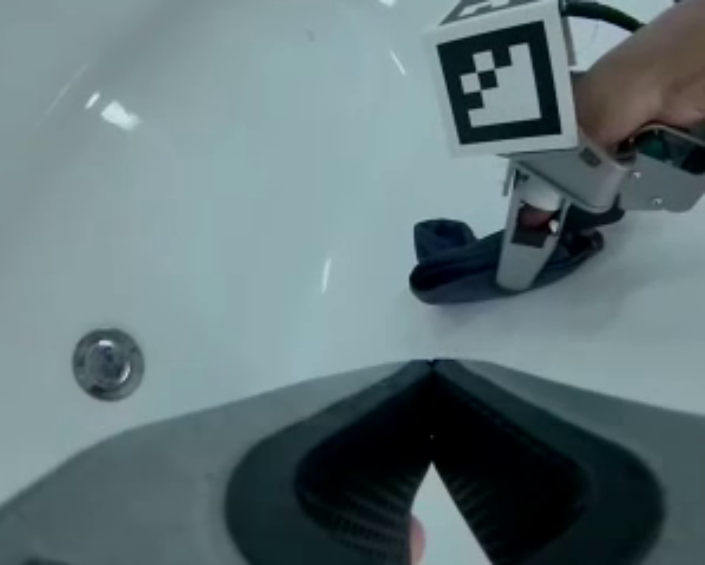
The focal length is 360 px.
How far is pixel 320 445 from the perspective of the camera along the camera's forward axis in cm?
7.4

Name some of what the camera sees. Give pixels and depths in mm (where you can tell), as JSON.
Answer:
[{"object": "cloth", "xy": [445, 268], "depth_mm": 275}, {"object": "drain", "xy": [105, 365]}]

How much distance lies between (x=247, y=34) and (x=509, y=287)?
1.680 ft

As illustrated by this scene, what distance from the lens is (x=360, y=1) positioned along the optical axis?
0.533 metres

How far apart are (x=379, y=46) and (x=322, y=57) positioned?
0.117 m

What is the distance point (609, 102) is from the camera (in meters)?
0.128

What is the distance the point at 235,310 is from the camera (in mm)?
407

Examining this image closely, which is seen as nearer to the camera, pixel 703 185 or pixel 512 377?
pixel 512 377

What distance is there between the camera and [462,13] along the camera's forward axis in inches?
5.29

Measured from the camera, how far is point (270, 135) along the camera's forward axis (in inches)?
18.05

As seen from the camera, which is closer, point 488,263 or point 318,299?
point 488,263

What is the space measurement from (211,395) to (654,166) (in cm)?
42.3

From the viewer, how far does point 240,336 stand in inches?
15.89

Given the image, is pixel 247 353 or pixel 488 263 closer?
pixel 488 263

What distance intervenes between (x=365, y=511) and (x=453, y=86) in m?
0.169

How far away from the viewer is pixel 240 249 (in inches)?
16.57

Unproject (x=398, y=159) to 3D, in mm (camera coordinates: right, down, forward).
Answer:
(63, -177, 495)

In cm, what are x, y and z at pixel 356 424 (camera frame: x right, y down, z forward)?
(0.0, 3.2, 8.2)
